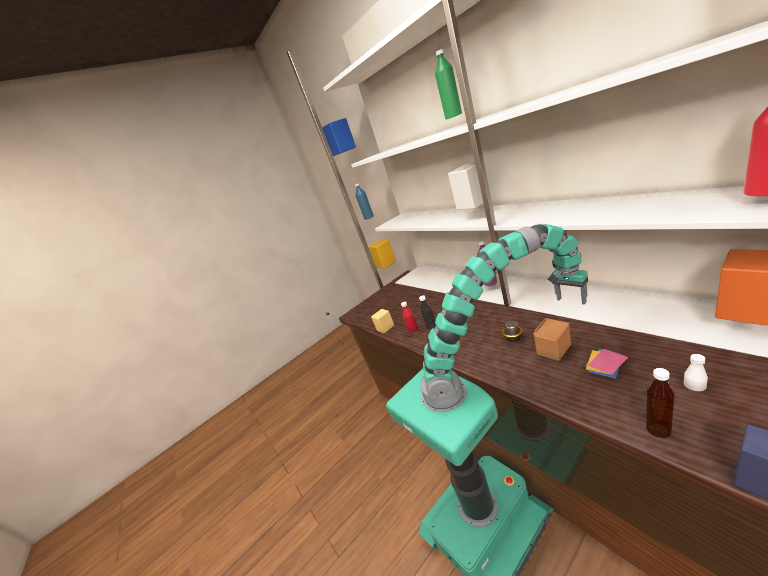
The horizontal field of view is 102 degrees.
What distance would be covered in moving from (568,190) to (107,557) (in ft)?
12.919

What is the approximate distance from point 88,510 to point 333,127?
3936 mm

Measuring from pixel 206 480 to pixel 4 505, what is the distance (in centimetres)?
158.3

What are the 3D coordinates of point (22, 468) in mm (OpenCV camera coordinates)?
(-2961, 1478, 2536)

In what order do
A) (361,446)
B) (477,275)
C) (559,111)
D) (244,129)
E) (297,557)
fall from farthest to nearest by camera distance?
1. (244,129)
2. (361,446)
3. (297,557)
4. (559,111)
5. (477,275)

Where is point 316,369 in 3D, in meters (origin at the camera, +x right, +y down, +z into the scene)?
(-0.759, 0.916, 3.481)

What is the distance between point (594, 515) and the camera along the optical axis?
1.373 metres

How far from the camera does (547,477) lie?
1493mm

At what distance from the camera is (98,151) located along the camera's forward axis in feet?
8.360

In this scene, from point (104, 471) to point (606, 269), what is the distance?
4.346 m

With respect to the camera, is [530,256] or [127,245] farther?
[127,245]

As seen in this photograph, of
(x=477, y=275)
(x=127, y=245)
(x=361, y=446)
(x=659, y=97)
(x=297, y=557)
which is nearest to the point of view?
(x=477, y=275)

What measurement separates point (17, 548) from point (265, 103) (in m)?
4.467

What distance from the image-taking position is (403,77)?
1935 millimetres

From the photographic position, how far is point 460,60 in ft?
4.301

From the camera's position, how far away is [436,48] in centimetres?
169.1

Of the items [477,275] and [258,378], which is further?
[258,378]

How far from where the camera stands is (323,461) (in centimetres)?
237.6

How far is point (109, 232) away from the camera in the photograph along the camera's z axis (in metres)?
2.658

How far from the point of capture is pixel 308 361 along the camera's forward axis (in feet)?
12.080

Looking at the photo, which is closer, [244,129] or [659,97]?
[659,97]

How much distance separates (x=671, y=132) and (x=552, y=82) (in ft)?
1.692

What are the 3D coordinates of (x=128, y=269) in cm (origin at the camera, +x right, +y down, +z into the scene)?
(-228.5, -16.5, 276.9)
